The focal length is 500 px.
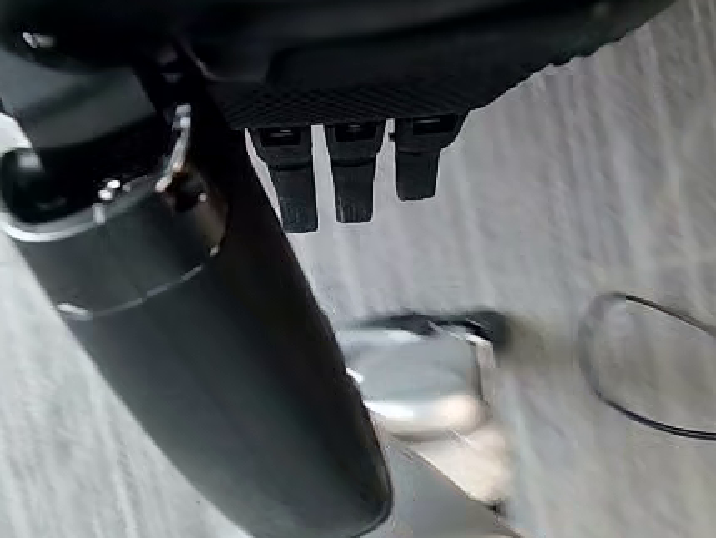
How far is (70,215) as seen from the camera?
2.45 inches

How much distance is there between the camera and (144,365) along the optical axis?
0.239 ft

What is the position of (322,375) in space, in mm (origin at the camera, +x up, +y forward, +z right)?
(-19, 90, -7)

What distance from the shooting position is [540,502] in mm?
632

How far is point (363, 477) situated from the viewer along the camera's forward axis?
103 mm

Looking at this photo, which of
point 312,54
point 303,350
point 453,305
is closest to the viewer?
point 312,54

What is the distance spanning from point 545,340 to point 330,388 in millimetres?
580

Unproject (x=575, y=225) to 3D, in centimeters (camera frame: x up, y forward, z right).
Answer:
(5.0, 61.2, 24.8)

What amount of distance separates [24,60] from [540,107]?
0.623m

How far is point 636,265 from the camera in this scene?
612mm

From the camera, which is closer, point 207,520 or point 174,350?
point 174,350

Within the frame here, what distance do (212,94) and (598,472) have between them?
693mm

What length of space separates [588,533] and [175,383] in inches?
27.63

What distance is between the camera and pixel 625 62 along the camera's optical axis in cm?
59.5

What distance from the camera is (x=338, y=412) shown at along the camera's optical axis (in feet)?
0.310

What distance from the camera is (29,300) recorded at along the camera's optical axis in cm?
65.5

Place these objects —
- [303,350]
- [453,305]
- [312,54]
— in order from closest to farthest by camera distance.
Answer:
[312,54]
[303,350]
[453,305]

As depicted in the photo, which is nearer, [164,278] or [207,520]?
[164,278]

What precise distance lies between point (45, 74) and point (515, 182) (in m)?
0.602

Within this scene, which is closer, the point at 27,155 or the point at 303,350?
the point at 27,155

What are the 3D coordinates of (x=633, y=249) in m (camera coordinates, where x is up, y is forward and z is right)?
(0.022, 0.611, 0.312)

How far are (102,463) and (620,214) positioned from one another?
735 mm

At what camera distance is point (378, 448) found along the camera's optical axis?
0.110 meters
